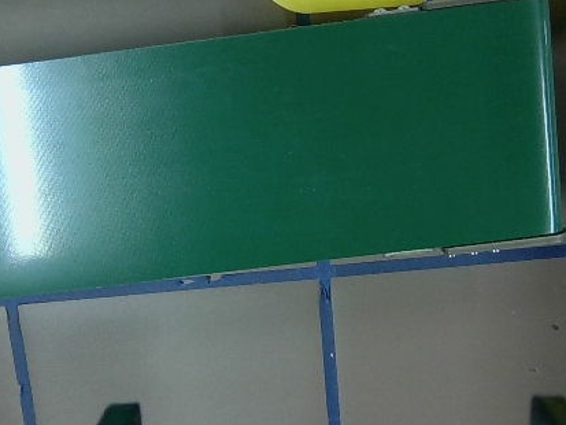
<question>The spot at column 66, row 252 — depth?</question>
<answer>16.6 inches</answer>
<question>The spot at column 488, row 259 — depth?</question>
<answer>19.4 inches</answer>
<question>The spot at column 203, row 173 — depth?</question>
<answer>16.1 inches</answer>
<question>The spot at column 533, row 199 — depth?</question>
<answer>16.1 inches</answer>
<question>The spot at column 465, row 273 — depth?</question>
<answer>19.5 inches</answer>
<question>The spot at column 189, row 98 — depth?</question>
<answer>15.8 inches</answer>
